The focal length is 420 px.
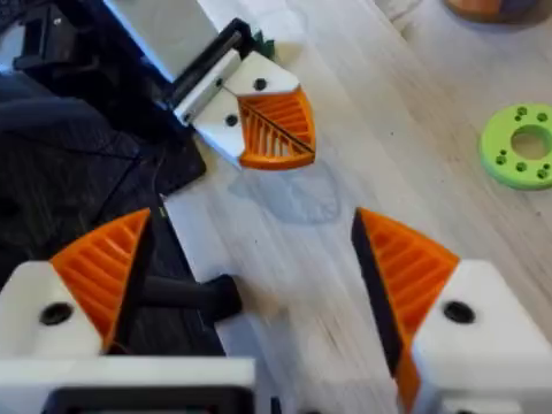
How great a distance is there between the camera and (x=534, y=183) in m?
0.432

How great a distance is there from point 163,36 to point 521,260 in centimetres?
39.4

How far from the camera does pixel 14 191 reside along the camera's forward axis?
1616 mm

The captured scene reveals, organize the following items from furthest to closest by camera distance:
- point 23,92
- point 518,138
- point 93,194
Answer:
1. point 93,194
2. point 518,138
3. point 23,92

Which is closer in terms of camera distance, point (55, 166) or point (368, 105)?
point (368, 105)

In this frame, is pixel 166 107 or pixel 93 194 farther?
pixel 93 194

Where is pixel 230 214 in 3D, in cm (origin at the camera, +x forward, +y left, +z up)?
(51.0, 5.6, -0.9)

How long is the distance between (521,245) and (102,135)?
1.511m

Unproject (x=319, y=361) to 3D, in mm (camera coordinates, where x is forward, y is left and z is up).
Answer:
(449, -45, -163)

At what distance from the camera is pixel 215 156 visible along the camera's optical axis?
1.753 ft

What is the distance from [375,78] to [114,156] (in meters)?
1.274

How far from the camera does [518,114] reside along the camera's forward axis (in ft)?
1.493

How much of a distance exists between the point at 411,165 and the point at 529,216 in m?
0.125

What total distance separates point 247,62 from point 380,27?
262 millimetres

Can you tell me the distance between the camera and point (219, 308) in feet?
1.493

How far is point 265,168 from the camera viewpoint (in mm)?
335

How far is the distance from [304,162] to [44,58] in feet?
0.821

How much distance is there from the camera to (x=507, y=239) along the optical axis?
1.447 ft

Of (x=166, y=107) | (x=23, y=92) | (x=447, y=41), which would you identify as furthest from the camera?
(x=447, y=41)

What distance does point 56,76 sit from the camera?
1.249 ft

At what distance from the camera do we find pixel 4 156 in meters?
1.665

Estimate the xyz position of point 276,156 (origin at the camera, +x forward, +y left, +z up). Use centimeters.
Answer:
(32.7, 0.0, 3.9)

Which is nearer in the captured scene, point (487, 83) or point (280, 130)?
point (280, 130)
